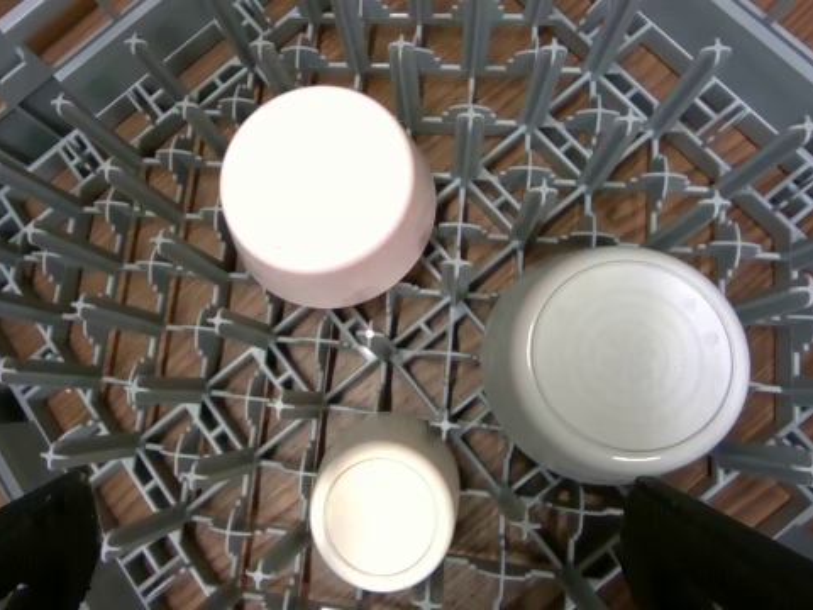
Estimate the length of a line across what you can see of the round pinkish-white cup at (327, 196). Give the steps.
Physical size ≈ 11.2 cm
Edges: (286, 94), (368, 298)
Apparent size = √((368 − 286)² + (298 − 94)²) = 220 px
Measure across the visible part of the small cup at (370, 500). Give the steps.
Physical size ≈ 5.6 cm
Edges: (314, 491), (455, 514)
Apparent size = √((455 − 314)² + (514 − 491)²) = 143 px
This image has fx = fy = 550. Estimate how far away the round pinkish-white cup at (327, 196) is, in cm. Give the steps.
Distance = focal length × physical size ÷ apparent size = 550 × 11.2 ÷ 220 = 28.0 cm
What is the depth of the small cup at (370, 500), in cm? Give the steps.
Distance = focal length × physical size ÷ apparent size = 550 × 5.6 ÷ 143 = 21.5 cm
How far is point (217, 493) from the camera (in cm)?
33.1
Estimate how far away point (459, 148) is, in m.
0.307
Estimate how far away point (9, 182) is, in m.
0.315
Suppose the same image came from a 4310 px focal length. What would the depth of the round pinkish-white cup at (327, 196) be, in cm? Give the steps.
Distance = focal length × physical size ÷ apparent size = 4310 × 11.2 ÷ 220 = 219.4 cm
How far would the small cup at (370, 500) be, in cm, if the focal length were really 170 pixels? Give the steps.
Distance = focal length × physical size ÷ apparent size = 170 × 5.6 ÷ 143 = 6.7 cm
